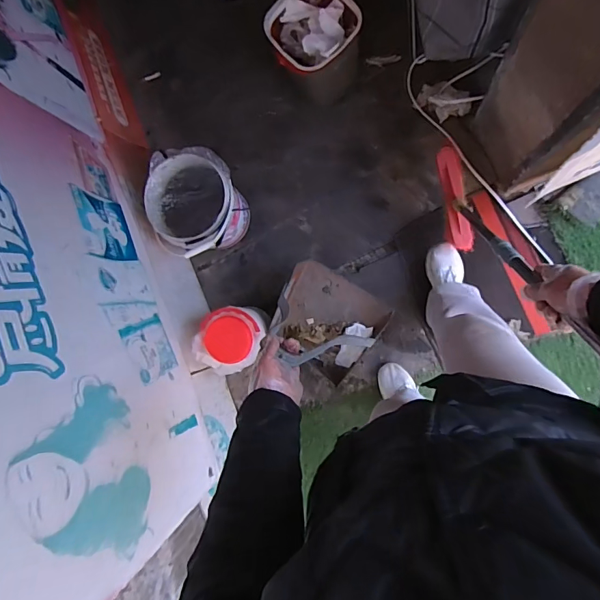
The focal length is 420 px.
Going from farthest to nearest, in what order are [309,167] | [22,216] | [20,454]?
[309,167], [22,216], [20,454]

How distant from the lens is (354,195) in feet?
4.423

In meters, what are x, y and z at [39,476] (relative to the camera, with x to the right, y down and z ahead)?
(-0.386, 0.262, 0.625)

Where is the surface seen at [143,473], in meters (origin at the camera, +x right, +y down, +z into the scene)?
(-0.313, 0.349, 0.845)

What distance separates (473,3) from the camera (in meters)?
1.040

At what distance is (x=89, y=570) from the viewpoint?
642 mm

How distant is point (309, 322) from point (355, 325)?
13.3 cm

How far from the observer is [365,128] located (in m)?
1.343

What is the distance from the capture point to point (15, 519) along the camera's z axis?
22.39 inches

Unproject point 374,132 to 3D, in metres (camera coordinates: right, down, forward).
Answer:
(0.235, -0.532, 1.336)

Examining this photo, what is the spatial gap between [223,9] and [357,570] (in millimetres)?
1655

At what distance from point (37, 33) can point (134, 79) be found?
1.232ft

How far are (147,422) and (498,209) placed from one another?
1113 mm

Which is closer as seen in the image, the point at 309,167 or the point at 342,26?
the point at 342,26

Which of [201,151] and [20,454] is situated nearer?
[20,454]

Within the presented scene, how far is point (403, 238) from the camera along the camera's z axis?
1.318m

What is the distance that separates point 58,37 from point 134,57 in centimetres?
31.3

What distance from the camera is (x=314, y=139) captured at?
1375mm

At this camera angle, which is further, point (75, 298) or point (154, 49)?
point (154, 49)

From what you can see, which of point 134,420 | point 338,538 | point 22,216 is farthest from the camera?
point 134,420

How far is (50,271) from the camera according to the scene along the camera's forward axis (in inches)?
31.68

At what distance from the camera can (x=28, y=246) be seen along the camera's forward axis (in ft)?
2.531

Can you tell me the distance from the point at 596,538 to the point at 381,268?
1.179m
